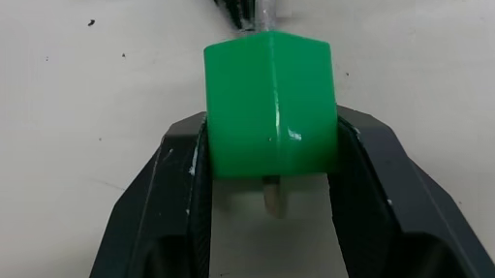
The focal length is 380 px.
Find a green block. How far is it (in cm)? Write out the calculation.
Pixel: (269, 79)
Opposite edges: (267, 32), (275, 174)
Size in pixels = √((275 − 267)² + (174 − 32)²) = 142 px
True size ≈ 2.9 cm
Depth = focal length × true size ÷ size in pixels = 380 × 2.9 ÷ 142 = 7.8 cm
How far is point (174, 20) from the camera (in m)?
0.110
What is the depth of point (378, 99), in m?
0.099
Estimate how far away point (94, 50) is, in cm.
10.8
